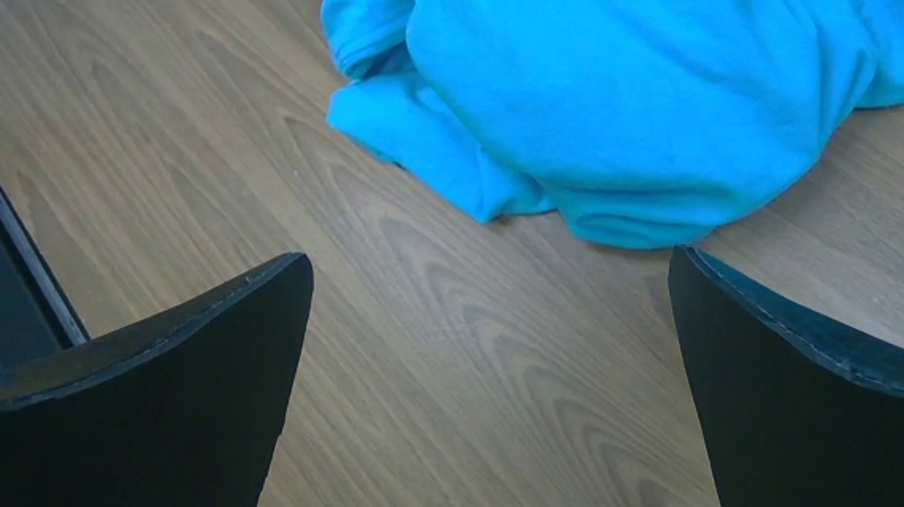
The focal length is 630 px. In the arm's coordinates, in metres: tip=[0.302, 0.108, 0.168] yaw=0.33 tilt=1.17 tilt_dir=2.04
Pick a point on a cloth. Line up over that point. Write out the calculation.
Cloth: pixel (614, 21)
Going straight down, the gripper lands at: (602, 307)
Gap right in the image ~ 0.024 m
Gap up in the image ~ 0.098 m
Image right, in the arm's axes = (cos(yaw), sin(yaw)) = (cos(0.33), sin(0.33)) = (0.946, 0.324)
Image up, in the arm's axes = (-sin(yaw), cos(yaw)) = (-0.324, 0.946)
Move = gap right * image right + gap up * image up = 0.024 * (0.946, 0.324) + 0.098 * (-0.324, 0.946) = (-0.009, 0.100) m
Goal = tip + move = (0.302, 0.108) + (-0.009, 0.100) = (0.293, 0.208) m
Distance to move = sqrt((-0.009)**2 + 0.100**2) = 0.100 m
Lined up to begin with (within 0.02 m)? 0.100 >= 0.02, so no
